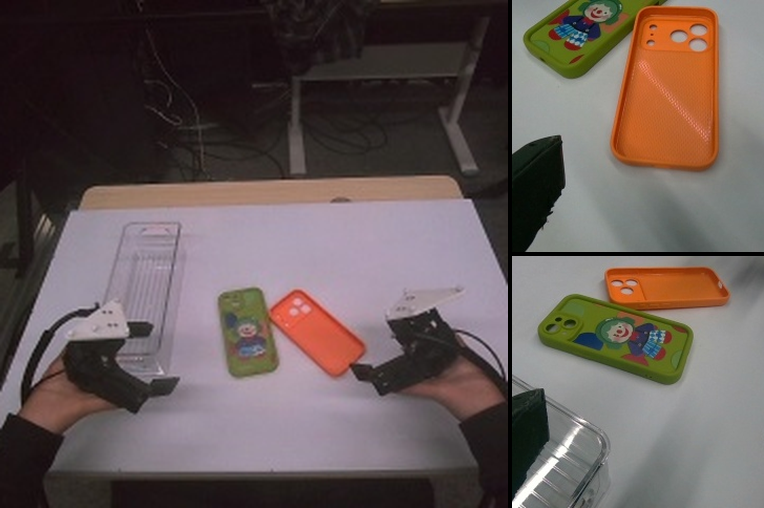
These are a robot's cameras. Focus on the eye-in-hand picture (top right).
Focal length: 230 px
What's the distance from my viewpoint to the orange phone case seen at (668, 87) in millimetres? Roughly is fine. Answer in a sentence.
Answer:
The orange phone case seen at (668, 87) lies at roughly 187 millimetres from the camera.
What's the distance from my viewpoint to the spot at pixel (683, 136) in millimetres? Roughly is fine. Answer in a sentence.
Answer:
The spot at pixel (683, 136) lies at roughly 167 millimetres from the camera.
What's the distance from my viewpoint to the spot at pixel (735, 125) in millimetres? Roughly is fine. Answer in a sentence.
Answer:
The spot at pixel (735, 125) lies at roughly 167 millimetres from the camera.
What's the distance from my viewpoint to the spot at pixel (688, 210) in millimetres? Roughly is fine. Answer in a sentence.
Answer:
The spot at pixel (688, 210) lies at roughly 145 millimetres from the camera.
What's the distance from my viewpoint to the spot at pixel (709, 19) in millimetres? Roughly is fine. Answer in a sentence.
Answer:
The spot at pixel (709, 19) lies at roughly 213 millimetres from the camera.
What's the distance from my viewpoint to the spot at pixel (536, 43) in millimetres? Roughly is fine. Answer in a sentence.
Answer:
The spot at pixel (536, 43) lies at roughly 218 millimetres from the camera.
